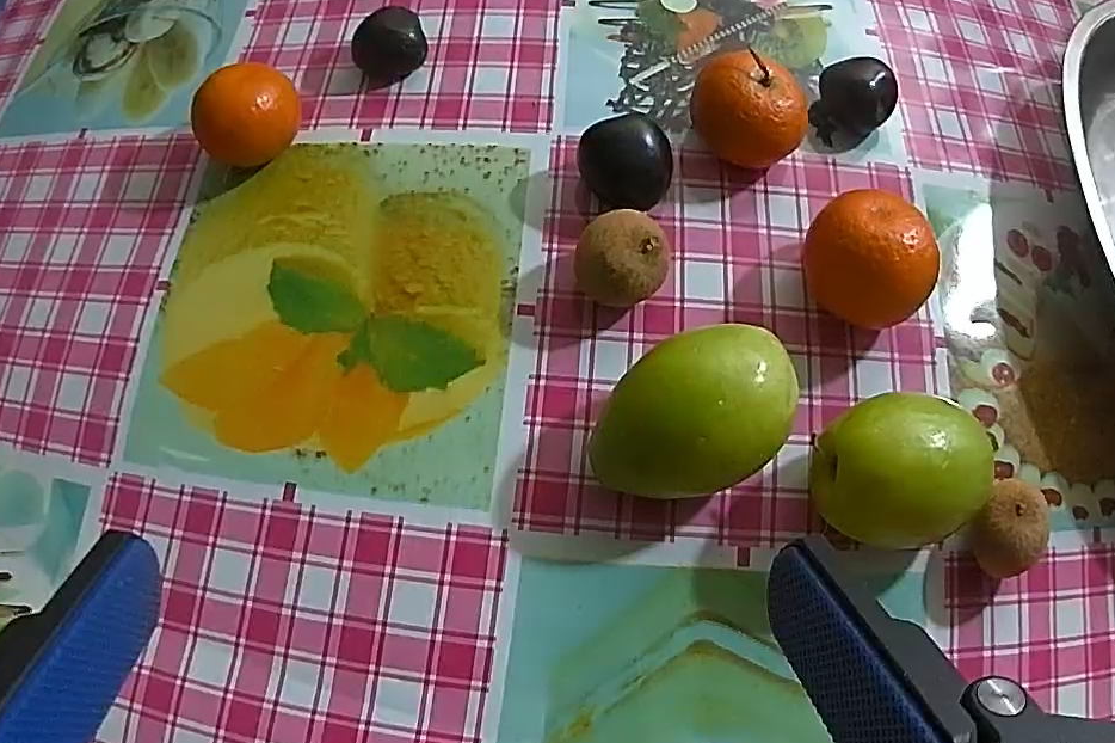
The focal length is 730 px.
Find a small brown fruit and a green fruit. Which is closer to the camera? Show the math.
Small brown fruit: at (621, 259), depth: about 18.7 cm
Green fruit: at (707, 405), depth: about 15.8 cm
Comparison: 15.8 < 18.7
Closer to the camera: green fruit
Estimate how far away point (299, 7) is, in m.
0.274
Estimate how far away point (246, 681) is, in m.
0.173
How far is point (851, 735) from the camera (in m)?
0.074
